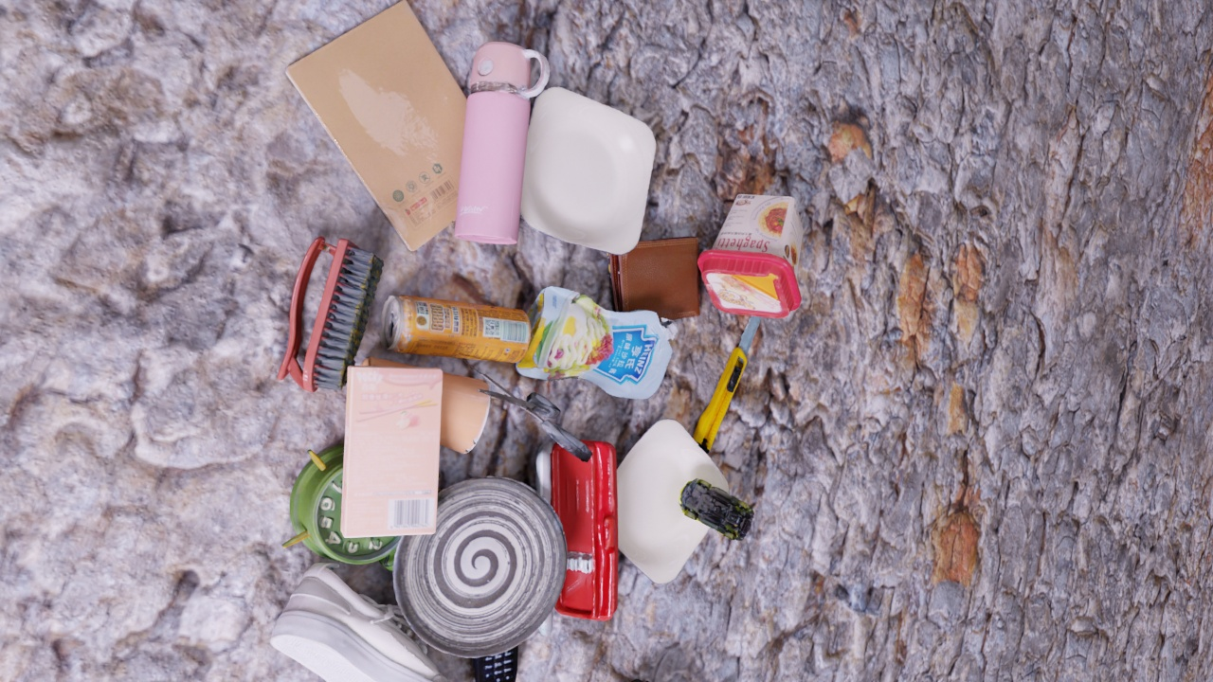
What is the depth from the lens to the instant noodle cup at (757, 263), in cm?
106.4
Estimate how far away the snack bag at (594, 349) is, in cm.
98.7
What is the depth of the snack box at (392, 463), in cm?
80.8
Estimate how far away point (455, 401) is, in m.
0.826
